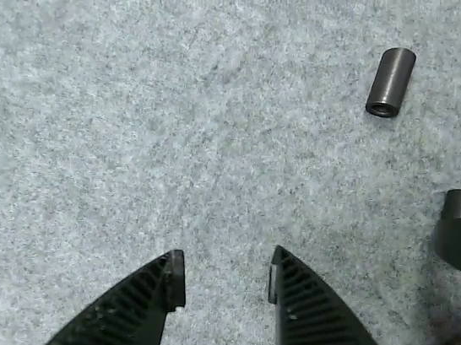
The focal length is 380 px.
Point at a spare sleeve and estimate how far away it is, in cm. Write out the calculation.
Pixel: (391, 80)
Edges: (375, 77), (407, 87)
Size in pixels = sqrt((407 - 375)^2 + (87 - 77)^2) = 34 px
Actual size ≈ 1.6 cm
Depth = focal length * actual size / size in pixels = 380 * 1.6 / 34 = 17.9 cm
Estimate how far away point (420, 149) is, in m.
0.200
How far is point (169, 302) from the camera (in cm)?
12.1
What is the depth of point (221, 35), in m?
0.208
